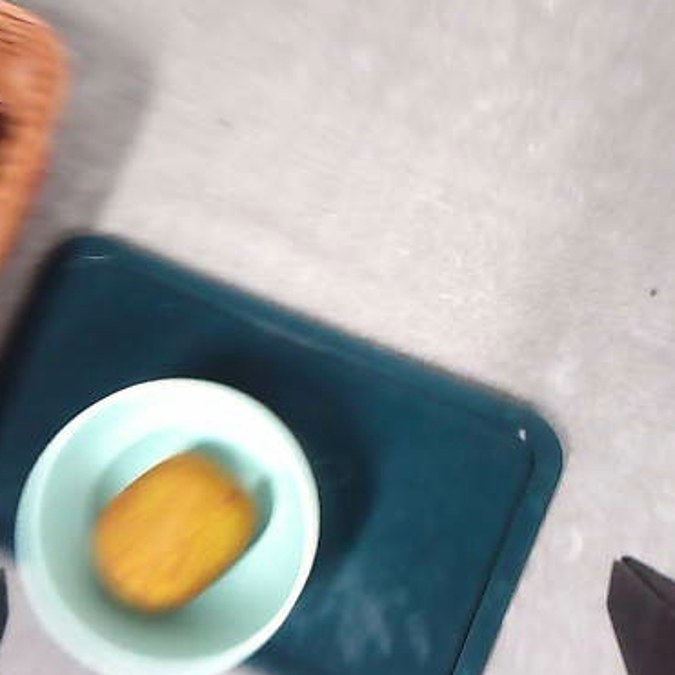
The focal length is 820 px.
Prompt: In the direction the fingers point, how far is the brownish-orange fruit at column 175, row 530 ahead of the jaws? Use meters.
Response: around 0.197 m

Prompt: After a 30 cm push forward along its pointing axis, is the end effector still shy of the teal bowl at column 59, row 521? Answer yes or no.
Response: no

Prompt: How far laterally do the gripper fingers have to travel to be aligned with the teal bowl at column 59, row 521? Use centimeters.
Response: left 10.6 cm

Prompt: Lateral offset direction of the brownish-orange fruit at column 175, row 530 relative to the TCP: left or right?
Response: left

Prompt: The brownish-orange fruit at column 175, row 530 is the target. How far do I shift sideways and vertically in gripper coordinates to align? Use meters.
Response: left 0.056 m; down 0.109 m

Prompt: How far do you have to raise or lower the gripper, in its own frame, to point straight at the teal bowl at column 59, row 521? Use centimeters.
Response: down 10.6 cm

